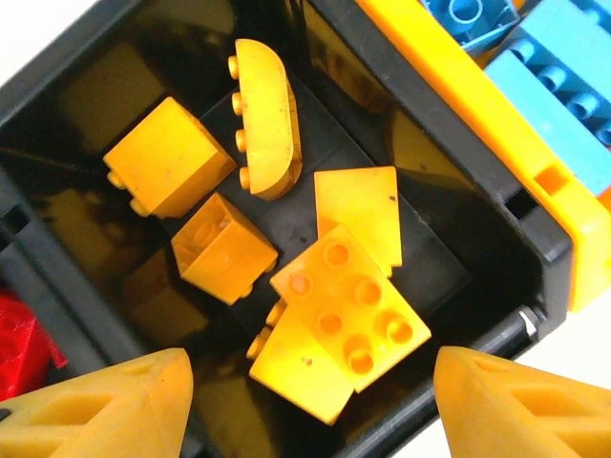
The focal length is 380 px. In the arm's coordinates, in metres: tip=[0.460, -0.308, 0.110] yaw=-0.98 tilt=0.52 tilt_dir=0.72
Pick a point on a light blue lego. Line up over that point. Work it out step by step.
Light blue lego: pixel (558, 128)
Spot straight below the gripper: (318, 339)
Gap right in the picture ≈ 0.090 m
Gap up in the picture ≈ 0.075 m
Picture right, in the arm's axes = (cos(yaw), sin(yaw)) = (cos(-0.98), sin(-0.98)) = (0.557, -0.830)
Picture up, in the arm's axes = (-sin(yaw), cos(yaw)) = (0.830, 0.557)
Move = gap right × picture right + gap up × picture up = 0.090 × (0.557, -0.830) + 0.075 × (0.830, 0.557) = (0.112, -0.033) m
New position = tip + move = (0.460, -0.308) + (0.112, -0.033) = (0.572, -0.341) m
Distance to move = √(0.112² + (-0.033)²) = 0.117 m
Lined up before the move (within 0.02 m)? 0.117 ≥ 0.02, so no
